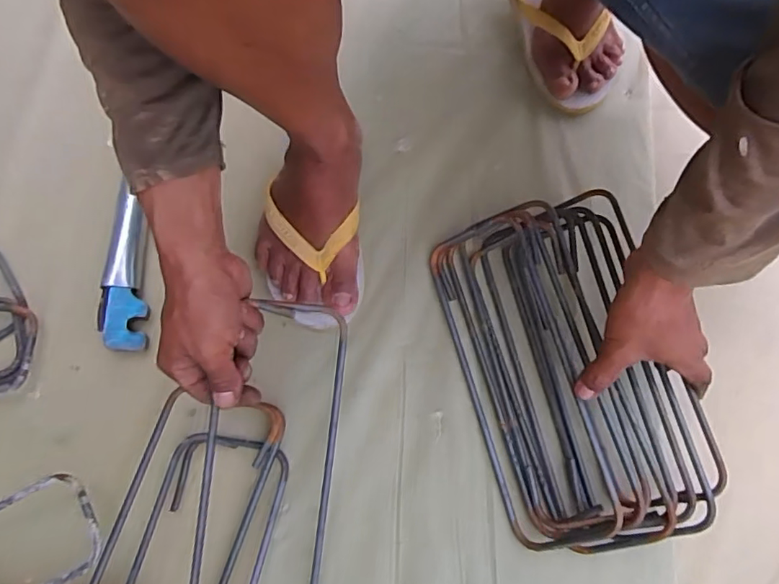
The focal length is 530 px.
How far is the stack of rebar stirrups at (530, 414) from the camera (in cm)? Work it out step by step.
Edge pixels: (525, 202), (639, 546)
Actual span ≈ 34.0 cm
Span in the image = √((639 − 525)² + (546 − 202)²) = 362 px
Depth = focal length × actual span ÷ span in the image = 530 × 34.0 ÷ 362 = 49.8 cm
